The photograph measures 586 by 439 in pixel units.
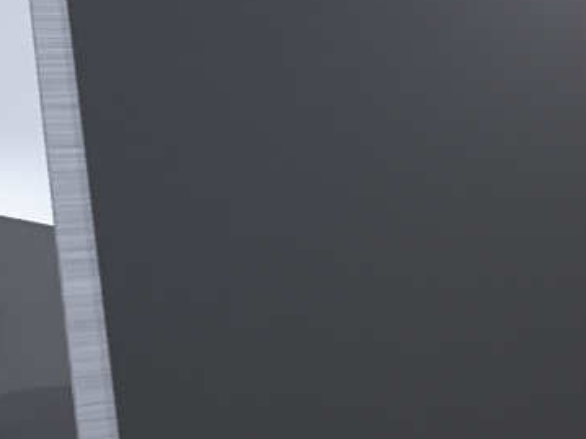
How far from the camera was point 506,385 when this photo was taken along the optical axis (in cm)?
28.6

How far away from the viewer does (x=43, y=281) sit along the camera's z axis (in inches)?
35.23

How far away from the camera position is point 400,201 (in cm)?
29.5

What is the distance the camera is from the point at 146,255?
270 millimetres

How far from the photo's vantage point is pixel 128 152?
27.8cm

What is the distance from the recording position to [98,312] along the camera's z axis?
26.3cm

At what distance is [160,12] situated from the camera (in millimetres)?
293

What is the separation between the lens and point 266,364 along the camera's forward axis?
0.269 metres

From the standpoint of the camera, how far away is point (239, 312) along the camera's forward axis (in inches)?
10.71
